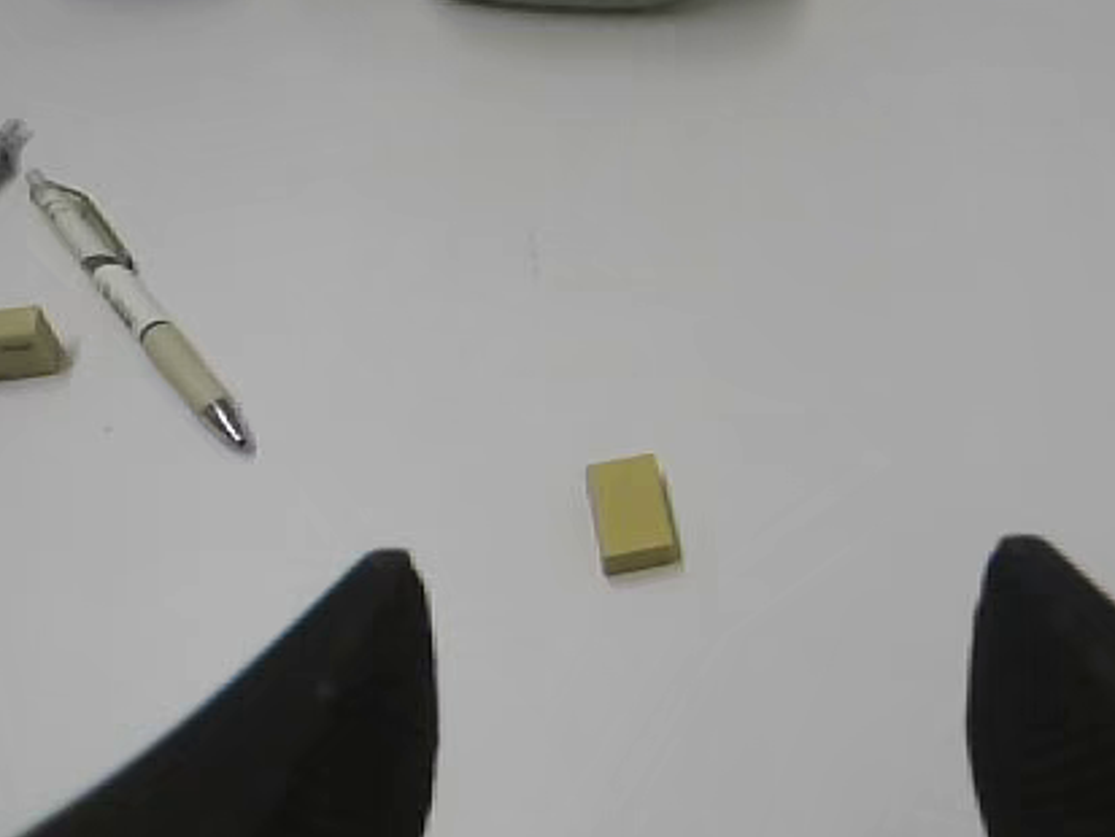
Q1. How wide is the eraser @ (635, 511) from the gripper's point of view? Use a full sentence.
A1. The eraser @ (635, 511) is approximately 2.3cm in width.

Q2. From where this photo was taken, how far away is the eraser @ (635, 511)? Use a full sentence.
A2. In camera coordinates, the eraser @ (635, 511) has a depth of 37.7cm.

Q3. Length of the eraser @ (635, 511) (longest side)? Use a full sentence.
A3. Based on the photo, the length of the eraser @ (635, 511) is estimated at 3.4cm.

